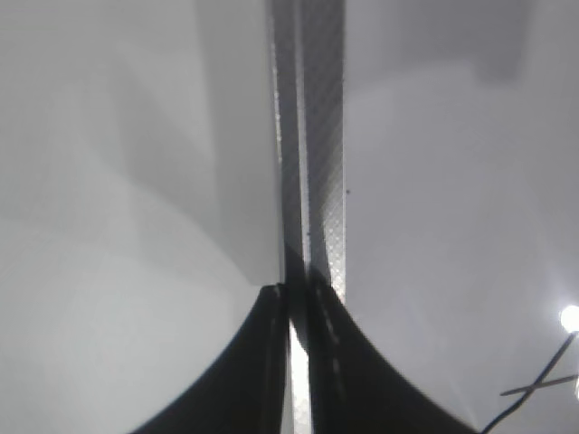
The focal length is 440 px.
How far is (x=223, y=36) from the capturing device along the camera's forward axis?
4.37 inches

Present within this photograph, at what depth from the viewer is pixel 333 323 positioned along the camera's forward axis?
94mm

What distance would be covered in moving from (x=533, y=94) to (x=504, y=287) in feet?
0.178

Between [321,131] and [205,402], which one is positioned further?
[321,131]

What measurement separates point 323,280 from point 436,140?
0.154 feet

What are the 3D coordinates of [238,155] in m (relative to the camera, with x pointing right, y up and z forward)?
(-0.014, 0.013, 0.120)

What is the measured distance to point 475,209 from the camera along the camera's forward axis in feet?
0.393

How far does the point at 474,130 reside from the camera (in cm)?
11.2

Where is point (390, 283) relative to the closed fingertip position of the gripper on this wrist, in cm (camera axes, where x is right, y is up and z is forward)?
(2.7, 0.8, 0.7)

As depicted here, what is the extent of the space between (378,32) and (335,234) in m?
0.050

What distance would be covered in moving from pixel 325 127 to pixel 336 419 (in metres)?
0.064

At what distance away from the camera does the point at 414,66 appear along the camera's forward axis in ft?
0.347

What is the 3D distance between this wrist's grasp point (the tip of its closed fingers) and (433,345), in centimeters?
4.6

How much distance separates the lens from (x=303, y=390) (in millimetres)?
129

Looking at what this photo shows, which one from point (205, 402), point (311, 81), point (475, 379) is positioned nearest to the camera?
point (205, 402)

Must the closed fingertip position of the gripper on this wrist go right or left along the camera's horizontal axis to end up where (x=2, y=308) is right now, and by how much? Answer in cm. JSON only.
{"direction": "left", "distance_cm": 9.0}

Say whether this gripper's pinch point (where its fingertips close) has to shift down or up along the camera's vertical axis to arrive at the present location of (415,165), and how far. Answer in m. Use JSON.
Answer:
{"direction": "up", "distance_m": 0.041}

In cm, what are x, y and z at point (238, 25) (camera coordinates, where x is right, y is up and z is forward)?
(-1.2, 4.3, 10.9)

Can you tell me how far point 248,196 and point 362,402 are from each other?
0.070 m

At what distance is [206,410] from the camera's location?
66 millimetres

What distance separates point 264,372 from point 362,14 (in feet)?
0.258

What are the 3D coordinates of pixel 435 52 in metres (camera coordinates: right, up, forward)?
(0.034, 0.035, 0.105)

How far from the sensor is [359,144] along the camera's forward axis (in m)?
0.112

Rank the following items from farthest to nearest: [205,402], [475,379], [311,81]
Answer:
[475,379]
[311,81]
[205,402]

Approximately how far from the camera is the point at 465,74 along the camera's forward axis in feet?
0.353
